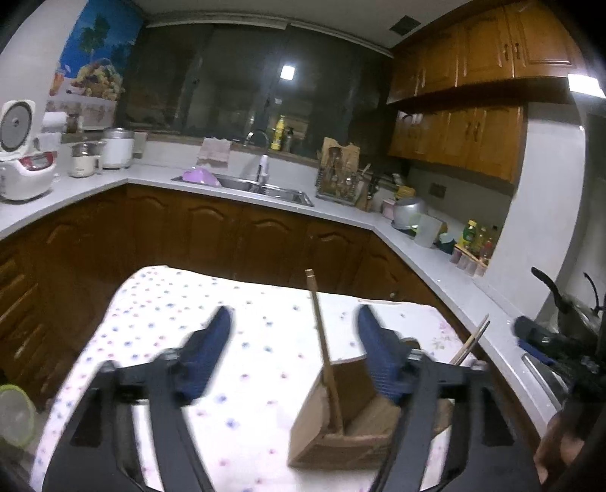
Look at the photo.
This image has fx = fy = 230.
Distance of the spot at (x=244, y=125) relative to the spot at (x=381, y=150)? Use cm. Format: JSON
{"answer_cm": 112}
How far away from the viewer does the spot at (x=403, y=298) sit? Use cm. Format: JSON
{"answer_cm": 85}
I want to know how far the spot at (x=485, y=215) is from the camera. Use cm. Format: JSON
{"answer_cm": 96}
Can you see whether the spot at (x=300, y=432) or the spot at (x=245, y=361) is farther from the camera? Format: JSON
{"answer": "spot at (x=245, y=361)"}
